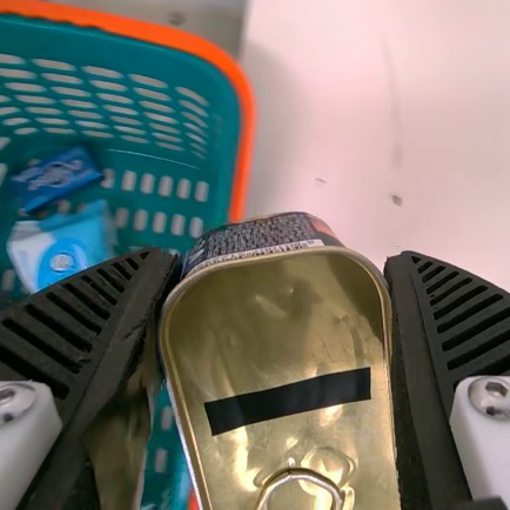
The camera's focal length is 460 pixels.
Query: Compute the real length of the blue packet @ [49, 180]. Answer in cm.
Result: about 7.4 cm
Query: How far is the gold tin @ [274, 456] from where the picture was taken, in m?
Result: about 0.109 m
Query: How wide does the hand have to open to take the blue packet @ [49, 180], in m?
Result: about 0.040 m
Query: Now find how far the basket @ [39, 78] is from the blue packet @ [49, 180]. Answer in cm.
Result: about 11.3 cm
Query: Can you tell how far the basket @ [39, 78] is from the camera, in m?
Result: about 0.343 m
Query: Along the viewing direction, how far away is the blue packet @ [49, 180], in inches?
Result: about 16.6 in
